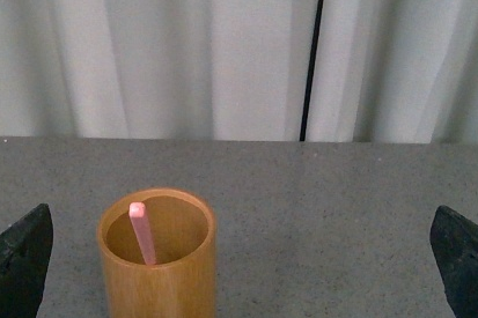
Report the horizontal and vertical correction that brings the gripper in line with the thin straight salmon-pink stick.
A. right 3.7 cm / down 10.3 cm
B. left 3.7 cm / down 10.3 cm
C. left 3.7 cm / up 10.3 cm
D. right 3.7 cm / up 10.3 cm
B
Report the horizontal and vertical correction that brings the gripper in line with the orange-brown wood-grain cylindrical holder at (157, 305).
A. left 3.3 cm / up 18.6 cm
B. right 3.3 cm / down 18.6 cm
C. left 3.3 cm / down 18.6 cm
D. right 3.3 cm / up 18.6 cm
C
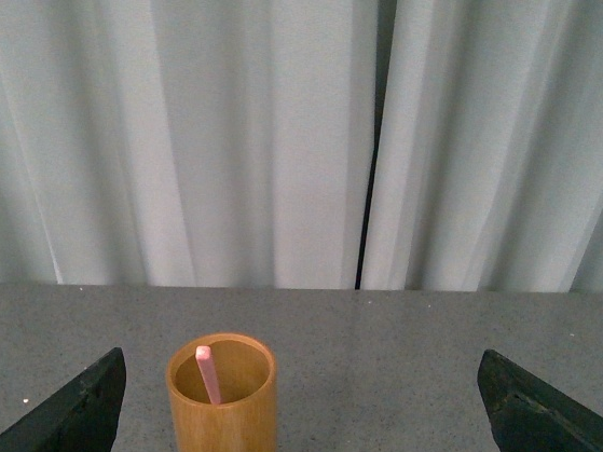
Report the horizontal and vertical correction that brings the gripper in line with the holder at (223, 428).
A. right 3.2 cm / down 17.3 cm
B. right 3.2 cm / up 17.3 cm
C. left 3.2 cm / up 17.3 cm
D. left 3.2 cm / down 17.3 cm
D
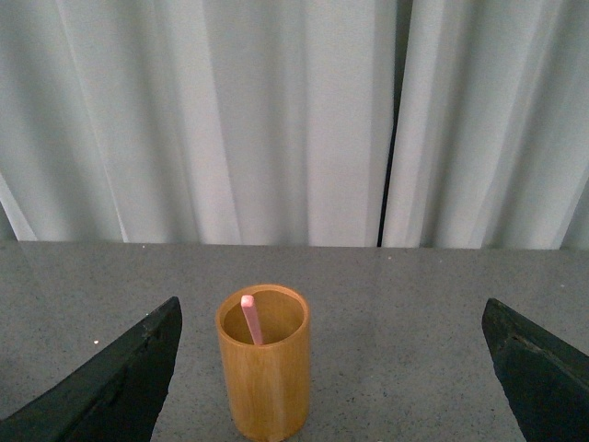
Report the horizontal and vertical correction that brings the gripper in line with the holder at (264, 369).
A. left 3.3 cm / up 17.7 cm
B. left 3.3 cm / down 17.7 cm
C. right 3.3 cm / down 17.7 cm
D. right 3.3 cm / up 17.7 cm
B
